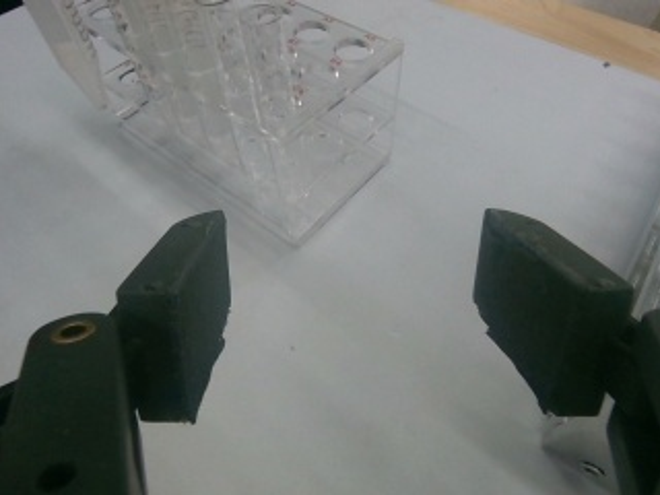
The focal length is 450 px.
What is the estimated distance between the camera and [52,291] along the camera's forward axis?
212 mm

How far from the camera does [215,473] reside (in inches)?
6.61

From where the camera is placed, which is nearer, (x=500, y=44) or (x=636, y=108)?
(x=636, y=108)

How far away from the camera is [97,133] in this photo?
0.275m

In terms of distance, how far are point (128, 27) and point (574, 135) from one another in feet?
0.823

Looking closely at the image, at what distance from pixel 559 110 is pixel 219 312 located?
0.268m

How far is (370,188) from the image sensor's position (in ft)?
0.811

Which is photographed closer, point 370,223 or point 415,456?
point 415,456

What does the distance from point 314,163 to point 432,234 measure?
0.229 ft

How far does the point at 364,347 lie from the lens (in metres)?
0.196

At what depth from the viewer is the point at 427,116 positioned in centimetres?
27.9

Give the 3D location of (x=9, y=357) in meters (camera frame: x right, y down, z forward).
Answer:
(-0.141, 0.049, 0.194)

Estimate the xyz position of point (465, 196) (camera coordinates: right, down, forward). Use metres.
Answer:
(0.073, -0.027, 0.243)

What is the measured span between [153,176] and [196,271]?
0.640 feet

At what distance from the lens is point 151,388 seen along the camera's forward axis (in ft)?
0.243

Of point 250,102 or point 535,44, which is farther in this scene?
point 535,44

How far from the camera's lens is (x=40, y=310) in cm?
20.7

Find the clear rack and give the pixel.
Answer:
(298, 124)
